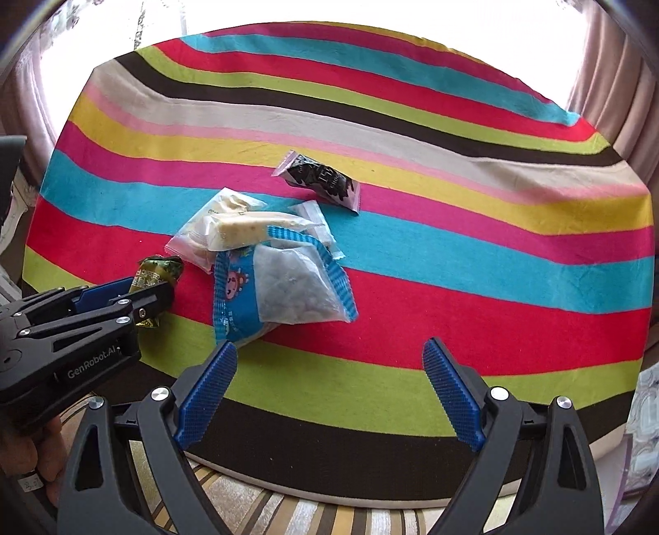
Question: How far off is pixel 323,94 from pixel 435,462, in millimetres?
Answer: About 457 millimetres.

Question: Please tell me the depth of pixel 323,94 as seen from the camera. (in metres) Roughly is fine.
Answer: 0.33 metres from the camera.

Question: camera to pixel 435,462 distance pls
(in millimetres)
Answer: About 118 millimetres from the camera.

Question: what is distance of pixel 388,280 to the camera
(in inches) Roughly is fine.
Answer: Approximately 7 inches.

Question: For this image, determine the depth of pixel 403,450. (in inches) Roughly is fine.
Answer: That's 5 inches.

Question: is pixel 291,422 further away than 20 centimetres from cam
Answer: no

